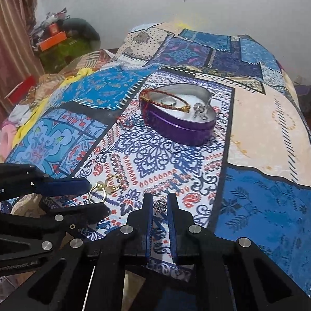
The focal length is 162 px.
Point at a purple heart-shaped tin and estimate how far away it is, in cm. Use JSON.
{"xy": [179, 117], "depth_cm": 17.1}
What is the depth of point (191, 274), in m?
0.09
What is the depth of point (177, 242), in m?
0.07
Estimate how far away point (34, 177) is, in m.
0.12
